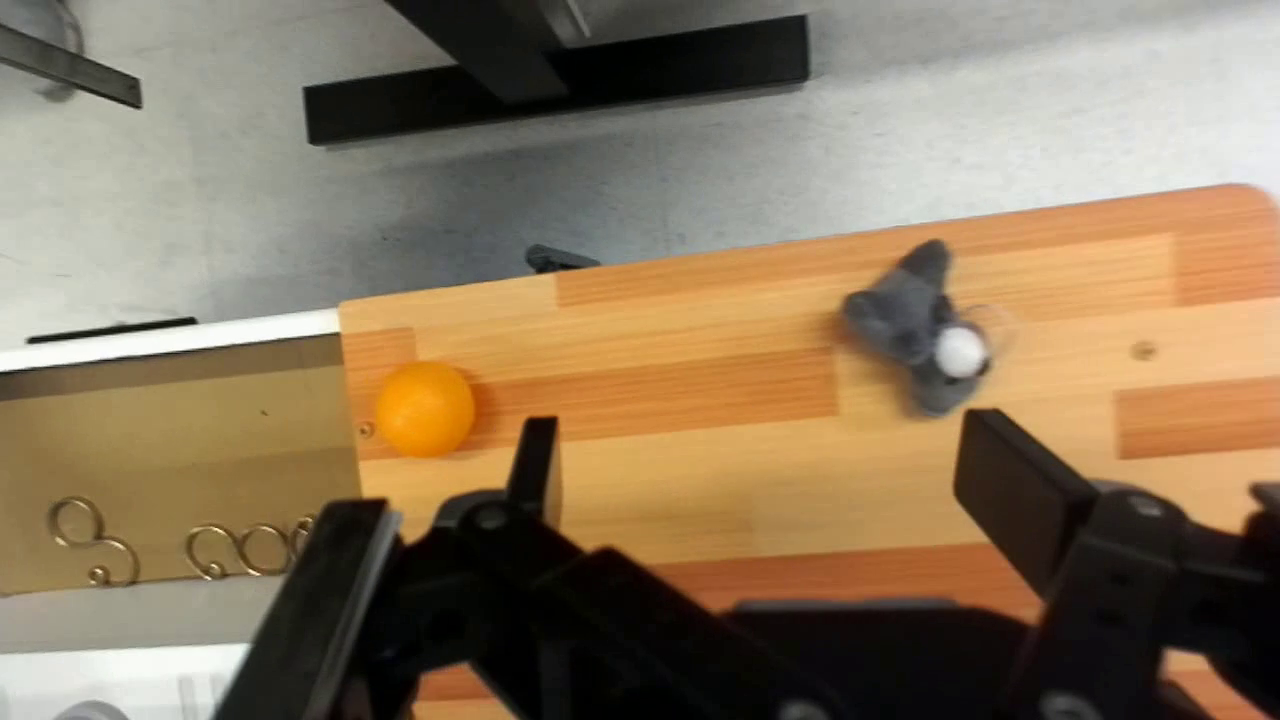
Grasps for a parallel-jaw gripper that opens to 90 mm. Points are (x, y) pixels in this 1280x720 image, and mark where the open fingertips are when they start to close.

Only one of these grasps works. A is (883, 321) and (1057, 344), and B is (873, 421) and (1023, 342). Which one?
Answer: B

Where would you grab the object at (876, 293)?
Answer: [[828, 377], [995, 290]]

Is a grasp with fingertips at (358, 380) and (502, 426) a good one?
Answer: Yes

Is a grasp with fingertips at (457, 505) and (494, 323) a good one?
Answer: No

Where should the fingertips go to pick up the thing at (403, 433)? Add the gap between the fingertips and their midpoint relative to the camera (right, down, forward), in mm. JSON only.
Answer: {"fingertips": [[360, 395], [498, 418]], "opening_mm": 66, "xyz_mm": [-96, 21, 336]}

